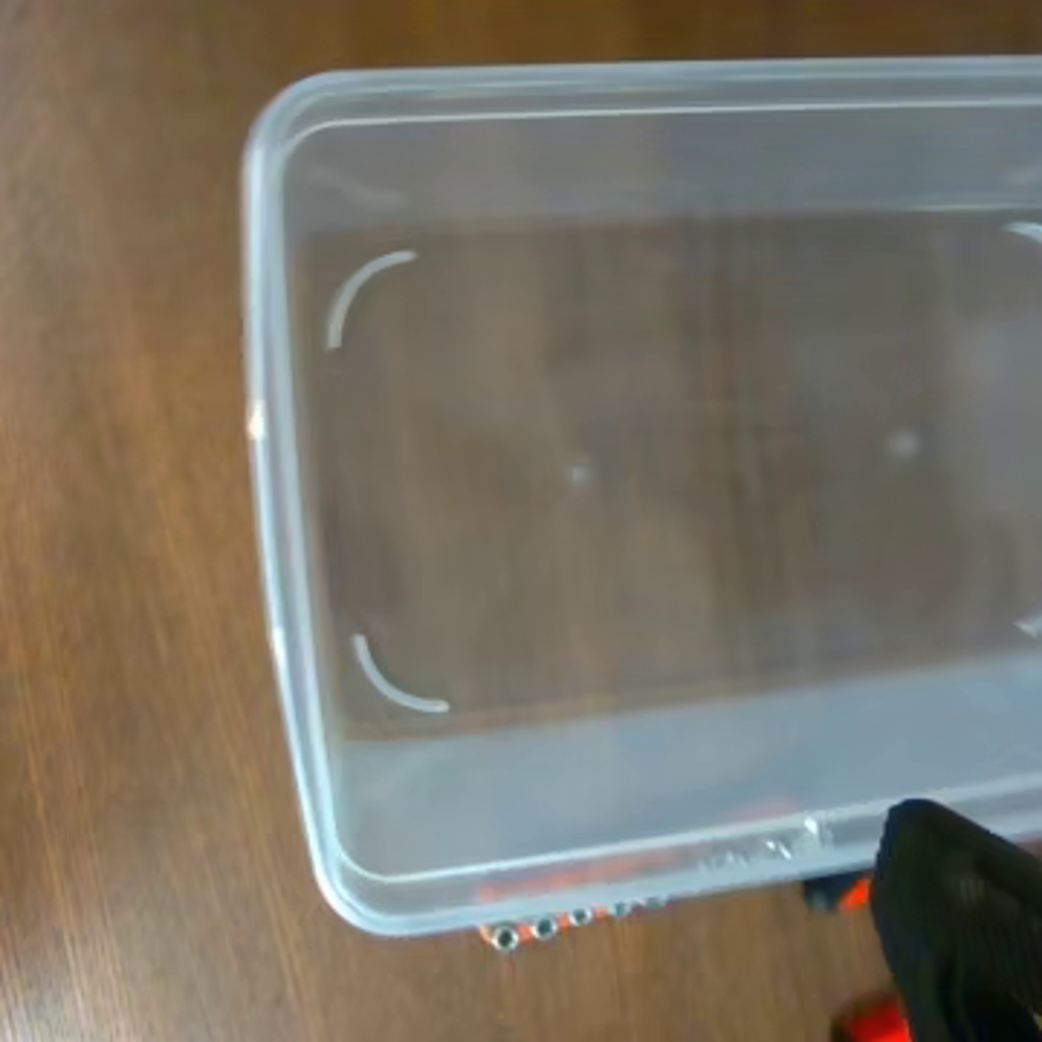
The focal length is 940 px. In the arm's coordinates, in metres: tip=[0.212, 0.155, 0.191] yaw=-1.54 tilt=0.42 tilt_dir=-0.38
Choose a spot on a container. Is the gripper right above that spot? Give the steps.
Container: pixel (803, 374)
Where the gripper would land: (319, 582)
Gap right in the image: about 0.164 m
Gap up in the image: about 0.069 m
Image right, in the arm's axes = (cos(yaw), sin(yaw)) = (cos(-1.54), sin(-1.54)) = (0.031, -1.000)
Image up, in the arm's axes = (-sin(yaw), cos(yaw)) = (1.000, 0.031)
Move = gap right * image right + gap up * image up = 0.164 * (0.031, -1.000) + 0.069 * (1.000, 0.031) = (0.074, -0.162) m
New position = tip + move = (0.212, 0.155) + (0.074, -0.162) = (0.286, -0.007) m
Distance to move = sqrt(0.074^2 + (-0.162)^2) = 0.178 m
Lined up (within 0.02 m)? 0.178 >= 0.02, so no
